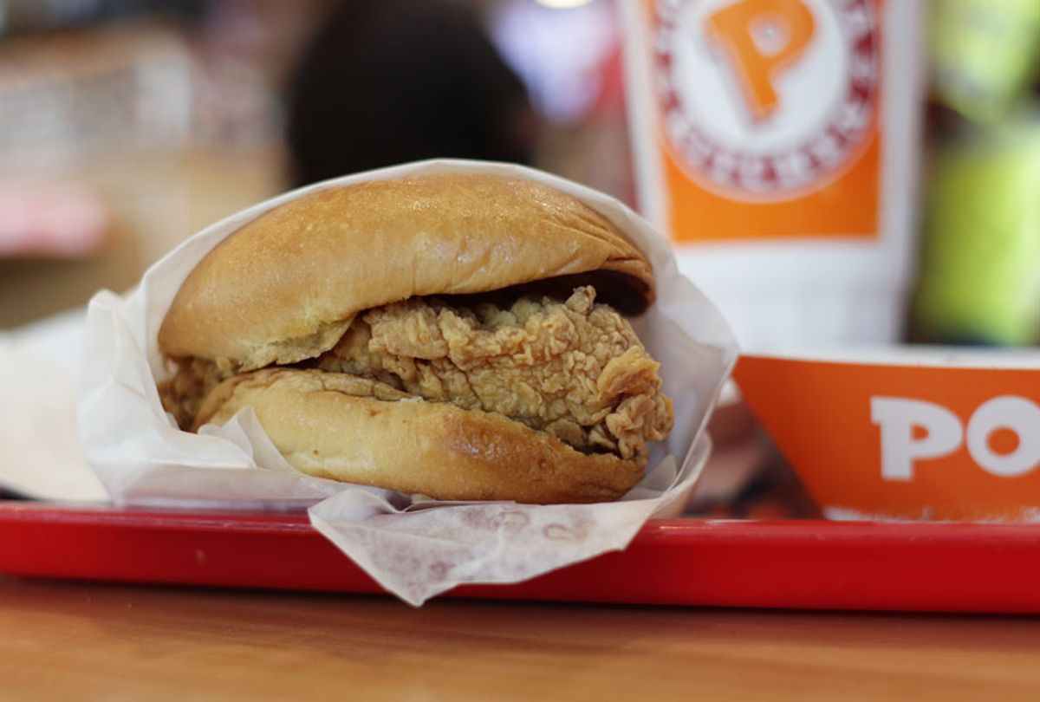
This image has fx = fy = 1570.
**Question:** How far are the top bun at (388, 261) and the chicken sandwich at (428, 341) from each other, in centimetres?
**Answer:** 2.3

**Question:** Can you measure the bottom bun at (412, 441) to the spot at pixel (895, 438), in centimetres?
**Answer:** 11.9

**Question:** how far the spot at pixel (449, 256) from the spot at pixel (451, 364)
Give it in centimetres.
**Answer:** 3.1

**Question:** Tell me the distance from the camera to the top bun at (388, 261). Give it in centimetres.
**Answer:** 35.1

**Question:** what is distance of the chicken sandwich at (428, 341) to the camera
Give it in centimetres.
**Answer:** 36.3

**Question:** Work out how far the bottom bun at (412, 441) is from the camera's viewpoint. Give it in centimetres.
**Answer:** 35.3

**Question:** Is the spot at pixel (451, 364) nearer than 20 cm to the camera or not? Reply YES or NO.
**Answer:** NO.

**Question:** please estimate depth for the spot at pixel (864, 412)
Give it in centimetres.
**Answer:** 38.6

